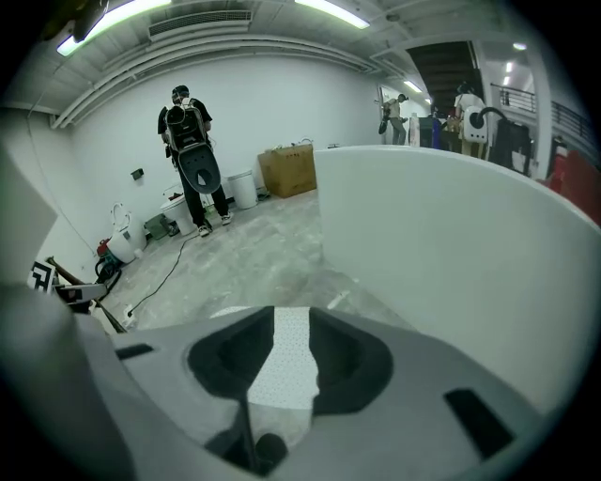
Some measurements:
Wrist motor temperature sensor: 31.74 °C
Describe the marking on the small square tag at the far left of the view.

It has a blocky black-and-white pattern, like a fiducial marker.

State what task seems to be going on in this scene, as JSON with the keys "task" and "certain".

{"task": "people wearing backpack-like gear standing or moving around a workspace, exact task unclear", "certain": false}

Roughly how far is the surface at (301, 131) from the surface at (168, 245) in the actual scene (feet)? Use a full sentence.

The straight-line distance between the surface at (301, 131) and the surface at (168, 245) is 9.0 ft.

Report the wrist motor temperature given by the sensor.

The wrist motor temperature reads 31.74 °C.

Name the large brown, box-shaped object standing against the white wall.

A cardboard box

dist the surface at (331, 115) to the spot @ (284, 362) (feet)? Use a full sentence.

Taking depth into account, the surface at (331, 115) and the spot @ (284, 362) are 11.7 ft apart.

